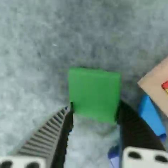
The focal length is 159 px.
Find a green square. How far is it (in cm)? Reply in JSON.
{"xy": [95, 90], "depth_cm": 10.6}
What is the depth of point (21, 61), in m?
0.12
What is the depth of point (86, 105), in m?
0.11
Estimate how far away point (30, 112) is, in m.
0.13
